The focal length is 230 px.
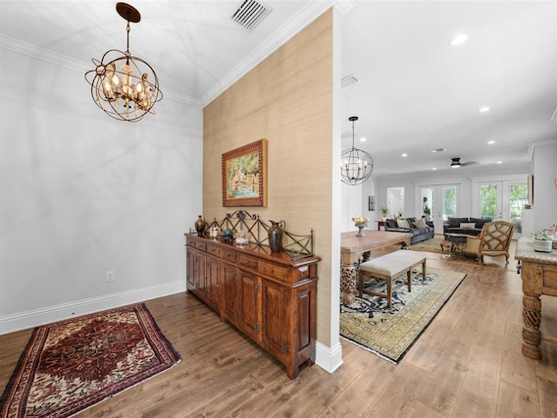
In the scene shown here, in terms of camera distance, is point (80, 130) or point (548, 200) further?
point (548, 200)

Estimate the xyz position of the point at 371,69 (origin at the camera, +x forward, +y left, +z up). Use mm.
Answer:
(2799, -1137, 1710)

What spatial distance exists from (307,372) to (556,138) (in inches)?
296

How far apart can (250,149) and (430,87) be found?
8.85ft

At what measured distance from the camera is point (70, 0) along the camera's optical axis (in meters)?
2.06

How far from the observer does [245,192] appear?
9.36 ft

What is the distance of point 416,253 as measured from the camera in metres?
3.94

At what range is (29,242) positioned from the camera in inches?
106

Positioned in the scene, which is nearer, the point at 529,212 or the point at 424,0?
the point at 424,0

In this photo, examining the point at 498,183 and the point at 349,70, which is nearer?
the point at 349,70

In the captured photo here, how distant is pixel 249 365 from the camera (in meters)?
1.97

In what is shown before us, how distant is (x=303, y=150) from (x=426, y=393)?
208 cm

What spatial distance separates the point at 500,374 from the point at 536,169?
20.5 feet

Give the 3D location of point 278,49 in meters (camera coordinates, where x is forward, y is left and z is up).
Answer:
(2.36, 0.00, 1.63)

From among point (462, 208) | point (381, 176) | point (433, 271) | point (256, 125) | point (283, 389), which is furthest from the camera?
point (381, 176)

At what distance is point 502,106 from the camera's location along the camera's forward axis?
370cm

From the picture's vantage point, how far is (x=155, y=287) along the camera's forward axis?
347 centimetres

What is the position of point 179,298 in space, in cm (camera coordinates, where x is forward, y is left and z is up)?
(343, 144, -131)

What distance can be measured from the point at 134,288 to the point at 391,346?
3.31 m

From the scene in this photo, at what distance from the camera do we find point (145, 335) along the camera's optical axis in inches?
96.5

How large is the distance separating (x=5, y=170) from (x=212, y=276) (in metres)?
2.48

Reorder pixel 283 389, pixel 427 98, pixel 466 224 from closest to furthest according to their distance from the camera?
pixel 283 389 → pixel 427 98 → pixel 466 224

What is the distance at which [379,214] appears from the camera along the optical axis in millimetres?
12226
